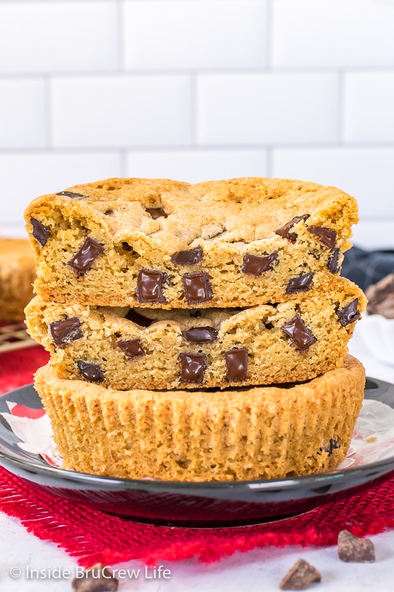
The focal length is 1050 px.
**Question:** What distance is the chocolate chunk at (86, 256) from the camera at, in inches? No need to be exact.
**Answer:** around 14 in

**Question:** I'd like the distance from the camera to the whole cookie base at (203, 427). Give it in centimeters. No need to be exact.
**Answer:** around 32 cm

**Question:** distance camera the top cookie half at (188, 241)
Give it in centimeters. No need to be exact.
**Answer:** around 36 cm

